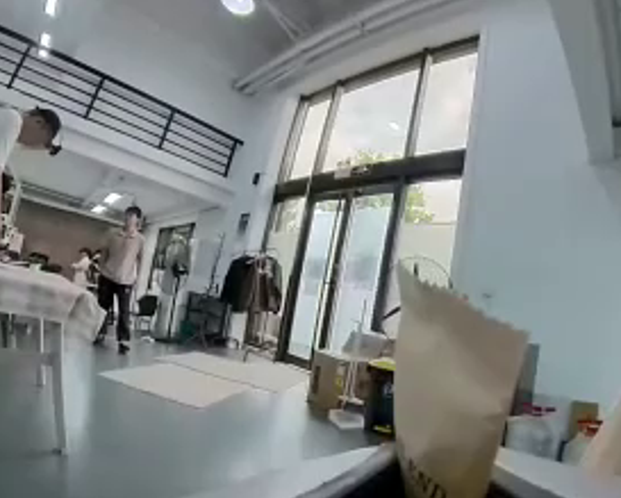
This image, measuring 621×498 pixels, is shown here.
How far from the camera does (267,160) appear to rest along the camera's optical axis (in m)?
5.422

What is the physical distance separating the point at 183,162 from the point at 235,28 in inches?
96.62

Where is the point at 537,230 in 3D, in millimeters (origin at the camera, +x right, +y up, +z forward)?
(1711, 173, 2233)

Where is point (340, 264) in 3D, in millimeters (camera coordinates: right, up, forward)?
(346, -188, 4127)

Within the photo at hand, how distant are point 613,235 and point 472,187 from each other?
126.6 centimetres

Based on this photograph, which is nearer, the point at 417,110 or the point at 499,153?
the point at 499,153

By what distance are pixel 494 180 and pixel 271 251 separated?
337.3cm

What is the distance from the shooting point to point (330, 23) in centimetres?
453.8

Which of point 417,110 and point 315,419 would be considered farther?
point 417,110

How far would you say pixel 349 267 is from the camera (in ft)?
13.168

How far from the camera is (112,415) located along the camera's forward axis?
190.0 cm

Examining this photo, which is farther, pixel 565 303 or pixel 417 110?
pixel 417 110

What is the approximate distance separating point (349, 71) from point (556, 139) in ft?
11.206

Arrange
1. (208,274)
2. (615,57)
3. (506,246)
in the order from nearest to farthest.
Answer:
(615,57)
(506,246)
(208,274)

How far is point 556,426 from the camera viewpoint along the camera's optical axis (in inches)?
50.36

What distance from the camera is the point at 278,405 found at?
2629mm

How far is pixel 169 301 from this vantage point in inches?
205.04

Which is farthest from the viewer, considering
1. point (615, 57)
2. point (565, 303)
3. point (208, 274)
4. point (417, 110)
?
point (208, 274)

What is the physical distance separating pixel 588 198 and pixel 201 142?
559.6 cm

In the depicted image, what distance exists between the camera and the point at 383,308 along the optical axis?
3471 mm

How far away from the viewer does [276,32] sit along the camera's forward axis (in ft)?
17.933

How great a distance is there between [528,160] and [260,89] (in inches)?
195.98

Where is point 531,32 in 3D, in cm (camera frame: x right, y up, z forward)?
(202.2, 225.0, 266.3)
